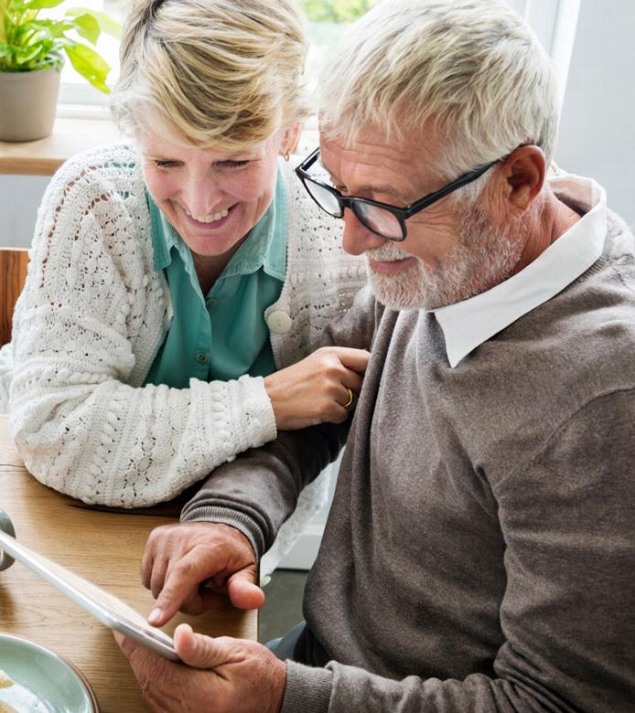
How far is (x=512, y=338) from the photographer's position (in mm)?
1041

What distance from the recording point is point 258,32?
1204mm

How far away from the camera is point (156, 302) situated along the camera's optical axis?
4.55ft

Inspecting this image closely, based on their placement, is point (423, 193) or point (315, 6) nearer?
point (423, 193)

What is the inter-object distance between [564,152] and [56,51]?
44.8 inches

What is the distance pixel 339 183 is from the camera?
109 centimetres

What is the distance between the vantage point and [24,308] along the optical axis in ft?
4.46

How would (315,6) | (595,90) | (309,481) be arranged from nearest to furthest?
(309,481) → (595,90) → (315,6)

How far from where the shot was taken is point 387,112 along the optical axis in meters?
0.97

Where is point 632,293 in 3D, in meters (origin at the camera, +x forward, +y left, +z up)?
(1.02, -0.35, 0.07)

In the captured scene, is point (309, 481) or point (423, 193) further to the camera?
point (309, 481)

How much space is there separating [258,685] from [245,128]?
2.29ft

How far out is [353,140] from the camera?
1.02 m

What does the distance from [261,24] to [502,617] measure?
31.9 inches

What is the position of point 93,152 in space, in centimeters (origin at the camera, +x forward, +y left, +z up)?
(138, 34, 31)

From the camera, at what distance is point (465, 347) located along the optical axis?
3.53 ft

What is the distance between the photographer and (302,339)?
150 cm

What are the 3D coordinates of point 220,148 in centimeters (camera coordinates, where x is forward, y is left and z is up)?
(121, 13, 28)

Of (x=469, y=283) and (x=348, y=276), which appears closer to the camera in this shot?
(x=469, y=283)

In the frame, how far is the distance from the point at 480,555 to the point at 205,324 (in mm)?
570

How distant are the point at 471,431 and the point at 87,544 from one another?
0.52 meters

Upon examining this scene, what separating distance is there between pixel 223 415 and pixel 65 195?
397mm

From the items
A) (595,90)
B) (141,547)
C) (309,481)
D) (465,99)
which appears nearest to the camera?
(465,99)
